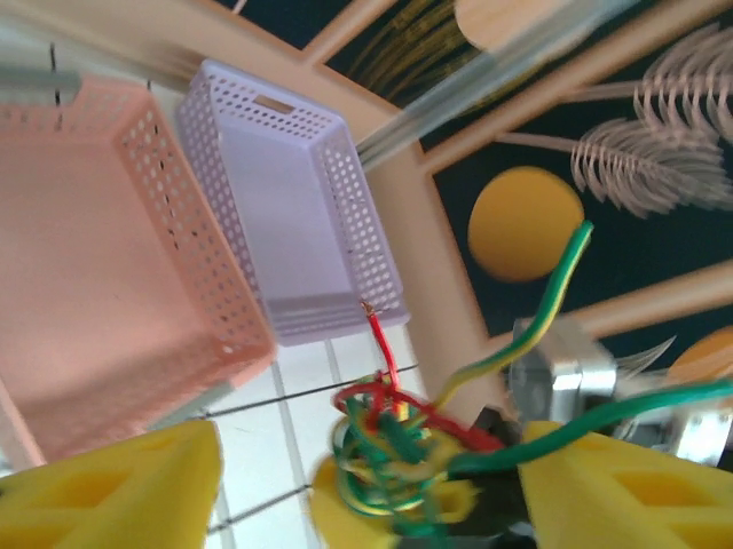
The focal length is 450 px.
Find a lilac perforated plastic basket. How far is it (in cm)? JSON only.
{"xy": [273, 159], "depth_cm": 65.8}
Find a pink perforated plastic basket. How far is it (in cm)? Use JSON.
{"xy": [131, 313], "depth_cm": 42.1}
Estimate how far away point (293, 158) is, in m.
0.70
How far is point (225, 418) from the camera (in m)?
0.46
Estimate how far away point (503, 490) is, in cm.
17.6
